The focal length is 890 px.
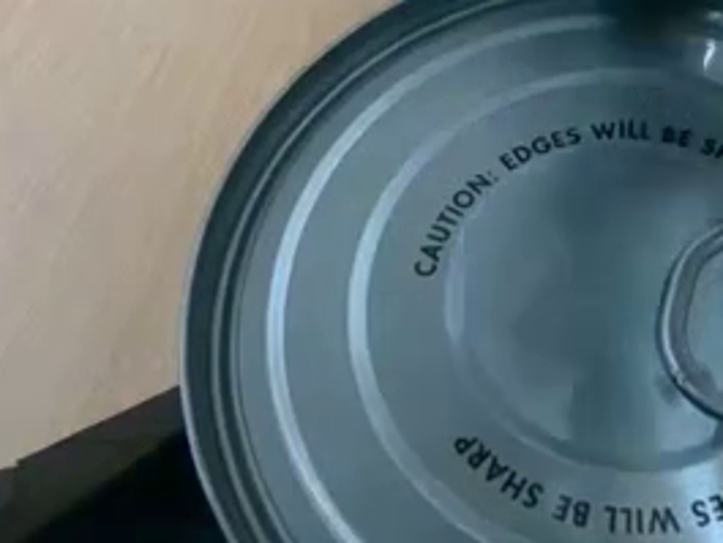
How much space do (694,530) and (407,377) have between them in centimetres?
2.7

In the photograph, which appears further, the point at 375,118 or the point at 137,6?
the point at 137,6

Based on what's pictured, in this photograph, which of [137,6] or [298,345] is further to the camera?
[137,6]

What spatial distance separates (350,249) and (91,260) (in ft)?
0.215

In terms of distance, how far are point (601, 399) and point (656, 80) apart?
0.032 meters

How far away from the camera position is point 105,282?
13.4 cm

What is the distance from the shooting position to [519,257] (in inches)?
3.13

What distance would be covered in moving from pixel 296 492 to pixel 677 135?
0.154 feet

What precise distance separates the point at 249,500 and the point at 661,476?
0.034 metres

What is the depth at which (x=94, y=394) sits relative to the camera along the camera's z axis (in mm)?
127

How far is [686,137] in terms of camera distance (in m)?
0.080

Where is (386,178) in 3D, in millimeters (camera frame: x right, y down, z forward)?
(3, -9, 84)

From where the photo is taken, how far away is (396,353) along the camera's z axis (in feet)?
0.258

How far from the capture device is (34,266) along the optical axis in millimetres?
137

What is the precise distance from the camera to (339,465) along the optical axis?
3.00 inches

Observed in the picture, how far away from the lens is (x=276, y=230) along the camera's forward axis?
0.272 ft

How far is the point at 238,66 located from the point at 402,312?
80mm

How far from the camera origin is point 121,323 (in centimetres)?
13.1

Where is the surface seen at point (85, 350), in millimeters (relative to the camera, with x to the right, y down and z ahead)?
(-36, 11, 130)

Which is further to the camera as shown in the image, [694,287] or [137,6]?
[137,6]

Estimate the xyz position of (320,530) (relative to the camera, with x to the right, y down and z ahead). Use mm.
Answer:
(-3, 21, 75)
